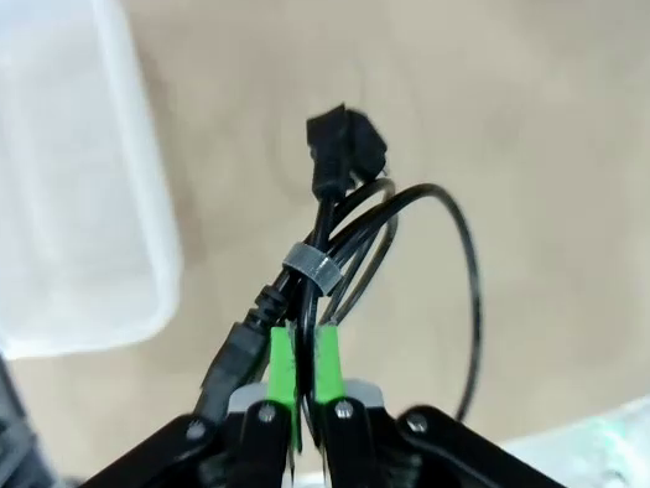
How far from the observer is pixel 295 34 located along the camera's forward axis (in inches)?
15.49

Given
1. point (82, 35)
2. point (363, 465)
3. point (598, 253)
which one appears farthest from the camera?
point (598, 253)

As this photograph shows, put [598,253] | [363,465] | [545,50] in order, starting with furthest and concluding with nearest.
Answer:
[598,253] → [545,50] → [363,465]

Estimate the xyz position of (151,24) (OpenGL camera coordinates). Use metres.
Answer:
(-0.169, 0.218, -0.384)

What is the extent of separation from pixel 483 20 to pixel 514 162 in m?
0.149

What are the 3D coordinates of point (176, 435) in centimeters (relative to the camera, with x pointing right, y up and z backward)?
(-3.4, -4.5, -9.4)

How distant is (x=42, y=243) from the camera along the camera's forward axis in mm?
421

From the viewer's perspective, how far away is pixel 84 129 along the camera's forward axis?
39.6 centimetres

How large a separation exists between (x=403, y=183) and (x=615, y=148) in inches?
10.23

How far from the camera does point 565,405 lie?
0.504 metres

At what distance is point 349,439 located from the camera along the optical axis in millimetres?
94

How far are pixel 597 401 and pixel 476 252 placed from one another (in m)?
0.303

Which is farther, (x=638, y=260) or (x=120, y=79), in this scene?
(x=638, y=260)

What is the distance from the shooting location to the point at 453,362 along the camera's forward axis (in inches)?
18.90

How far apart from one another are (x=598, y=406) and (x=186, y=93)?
0.639m

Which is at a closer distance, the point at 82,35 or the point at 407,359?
the point at 82,35

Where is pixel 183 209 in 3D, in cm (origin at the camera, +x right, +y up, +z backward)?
(-14.0, 3.4, -42.9)

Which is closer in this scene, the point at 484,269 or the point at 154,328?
the point at 154,328

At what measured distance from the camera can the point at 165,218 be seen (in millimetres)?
430

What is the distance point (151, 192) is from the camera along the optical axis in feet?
1.050

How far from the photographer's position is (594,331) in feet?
1.574

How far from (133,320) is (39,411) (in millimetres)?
307

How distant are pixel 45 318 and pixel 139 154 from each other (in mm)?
225
